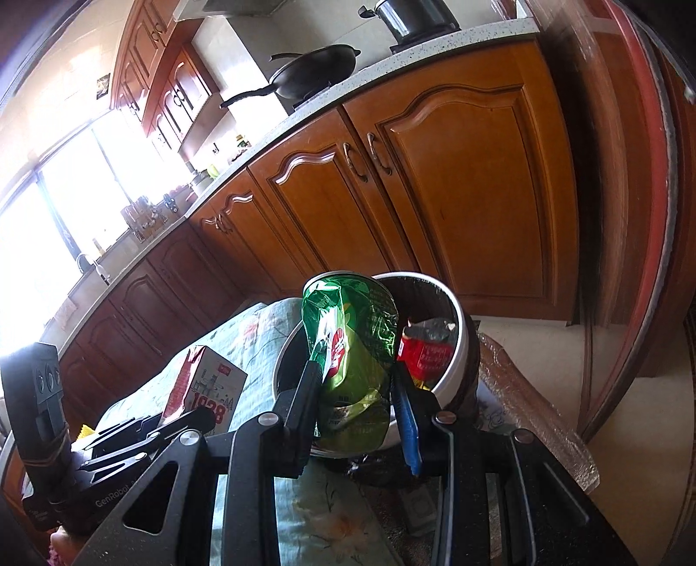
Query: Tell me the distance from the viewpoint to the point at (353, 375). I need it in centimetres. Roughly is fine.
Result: ~10 cm.
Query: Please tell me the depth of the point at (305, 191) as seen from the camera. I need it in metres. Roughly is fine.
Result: ~0.73 m.
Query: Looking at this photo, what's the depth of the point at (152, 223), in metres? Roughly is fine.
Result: ~1.43 m.
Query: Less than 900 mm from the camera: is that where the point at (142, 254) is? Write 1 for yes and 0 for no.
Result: 0
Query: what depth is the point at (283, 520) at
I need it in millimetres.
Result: ~149 mm.
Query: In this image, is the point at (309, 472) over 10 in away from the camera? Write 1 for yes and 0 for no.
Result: 0
